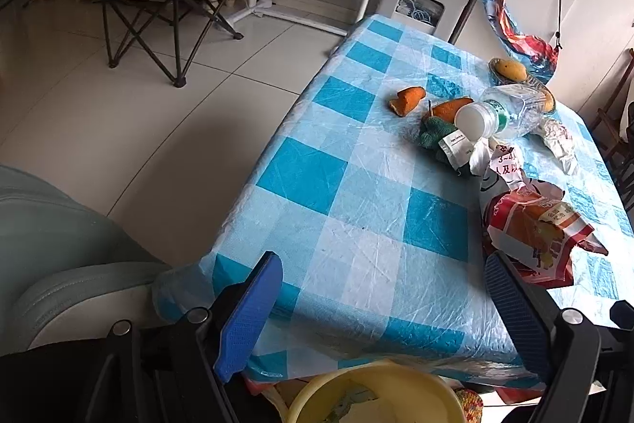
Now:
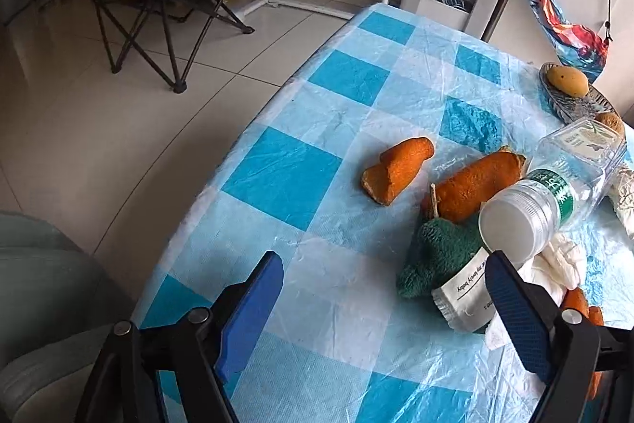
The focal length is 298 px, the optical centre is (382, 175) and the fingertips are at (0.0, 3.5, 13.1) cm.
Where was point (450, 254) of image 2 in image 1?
[445, 127]
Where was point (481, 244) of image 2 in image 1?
[458, 128]
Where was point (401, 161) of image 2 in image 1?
[410, 93]
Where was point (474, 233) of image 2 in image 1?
[453, 125]
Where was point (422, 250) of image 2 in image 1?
[429, 126]
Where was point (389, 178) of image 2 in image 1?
[405, 100]
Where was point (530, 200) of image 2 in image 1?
[483, 108]
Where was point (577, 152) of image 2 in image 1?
[508, 94]
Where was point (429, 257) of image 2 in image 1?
[434, 128]
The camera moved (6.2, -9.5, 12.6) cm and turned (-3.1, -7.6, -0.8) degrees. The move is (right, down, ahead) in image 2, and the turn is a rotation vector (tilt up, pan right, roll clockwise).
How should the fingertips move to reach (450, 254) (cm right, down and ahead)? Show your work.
Same point in image 1: (445, 127)
Lens distortion: small
Corrected for the turn = (445, 127) rotated by (3.1, 7.6, 0.8) degrees = (489, 109)
Shift in y = 109 - 254 = -145 px
Pixels from centre = 109 - 175 = -66 px
Depth = (focal length · move down - pixels from centre · move ahead) / shift = (298 · (-9.5) - (-66) · 12.6) / (-145) = (-2831 - (-831.6)) / (-145) = -1999.4 / (-145) = 13.8 cm
Right of the camera ≈ 3.3 cm
Down from the camera ≈ 3.8 cm
From the fingertips = (right, down, depth) - fingertips = (3.3, 3.8, 13.8) - (0.0, 3.5, 13.1) = (3.3, 0.3, 0.7) cm
Would the fingertips close on that exact spot? maybe
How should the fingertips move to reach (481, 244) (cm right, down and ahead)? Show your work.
Same point in image 1: (458, 128)
Lens distortion: small
Corrected for the turn = (458, 128) rotated by (3.1, 7.6, 0.8) degrees = (504, 110)
Shift in y = 110 - 244 = -134 px
Pixels from centre = 110 - 175 = -65 px
Depth = (focal length · move down - pixels from centre · move ahead) / shift = (298 · (-9.5) - (-65) · 12.6) / (-134) = (-2831 - (-819)) / (-134) = -2012 / (-134) = 15.0 cm
Right of the camera ≈ 5.3 cm
Down from the camera ≈ 3.7 cm
From the fingertips = (right, down, depth) - fingertips = (5.3, 3.7, 15.0) - (0.0, 3.5, 13.1) = (5.3, 0.2, 1.9) cm
Would the fingertips close on that exact spot? no
